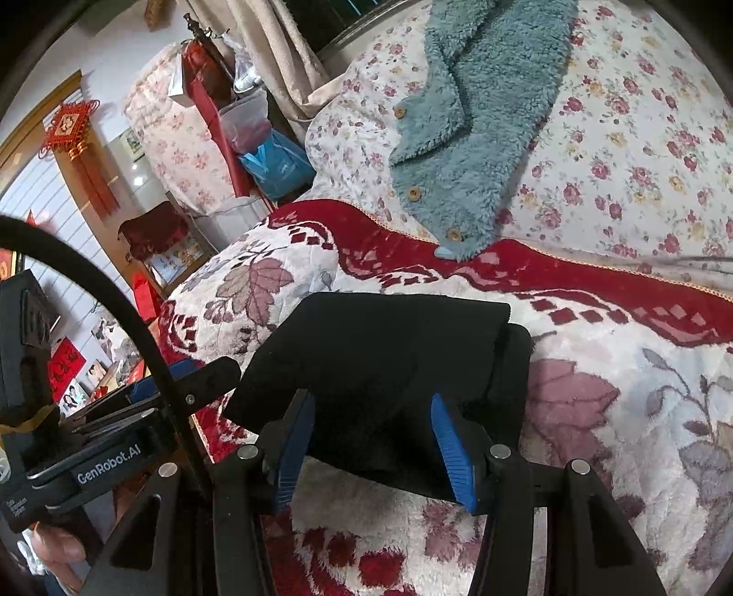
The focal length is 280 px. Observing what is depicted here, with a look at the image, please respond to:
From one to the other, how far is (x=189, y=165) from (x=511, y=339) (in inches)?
61.86

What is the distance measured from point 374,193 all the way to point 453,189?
0.724 feet

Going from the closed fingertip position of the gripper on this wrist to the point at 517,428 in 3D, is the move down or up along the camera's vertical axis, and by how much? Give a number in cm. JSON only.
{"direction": "down", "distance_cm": 2.2}

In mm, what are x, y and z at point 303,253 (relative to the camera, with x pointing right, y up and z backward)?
(-120, 131, -505)

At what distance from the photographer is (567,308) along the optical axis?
23.7 centimetres

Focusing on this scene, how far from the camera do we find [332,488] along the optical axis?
7.60 inches

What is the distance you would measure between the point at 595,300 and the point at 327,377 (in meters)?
0.281

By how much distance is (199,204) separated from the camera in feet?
3.953

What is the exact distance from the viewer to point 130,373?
2.095ft

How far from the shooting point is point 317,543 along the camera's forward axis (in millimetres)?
162

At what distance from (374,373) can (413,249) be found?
36.5cm

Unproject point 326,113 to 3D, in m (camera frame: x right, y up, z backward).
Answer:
(-0.119, 0.601, -0.636)

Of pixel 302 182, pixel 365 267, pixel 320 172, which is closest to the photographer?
pixel 365 267

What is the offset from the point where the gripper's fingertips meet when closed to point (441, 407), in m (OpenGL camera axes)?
(0.028, 0.004, 0.023)

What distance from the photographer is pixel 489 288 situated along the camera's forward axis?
310 millimetres

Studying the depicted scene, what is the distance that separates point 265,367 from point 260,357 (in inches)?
0.54

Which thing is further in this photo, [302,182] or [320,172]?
[302,182]

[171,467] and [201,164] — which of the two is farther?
[201,164]

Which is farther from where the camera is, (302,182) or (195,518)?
(302,182)

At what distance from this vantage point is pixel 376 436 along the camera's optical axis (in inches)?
6.27

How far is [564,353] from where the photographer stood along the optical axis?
196 millimetres

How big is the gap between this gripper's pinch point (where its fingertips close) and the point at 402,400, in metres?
0.042

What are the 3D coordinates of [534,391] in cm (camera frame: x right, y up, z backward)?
(12.6, -5.1, -18.4)

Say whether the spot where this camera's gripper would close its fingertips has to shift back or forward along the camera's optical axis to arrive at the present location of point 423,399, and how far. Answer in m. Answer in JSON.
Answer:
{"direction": "forward", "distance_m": 0.031}

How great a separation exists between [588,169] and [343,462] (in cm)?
43.1

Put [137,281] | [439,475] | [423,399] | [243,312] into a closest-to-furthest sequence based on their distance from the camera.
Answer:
[439,475], [423,399], [243,312], [137,281]

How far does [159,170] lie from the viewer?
104.2cm
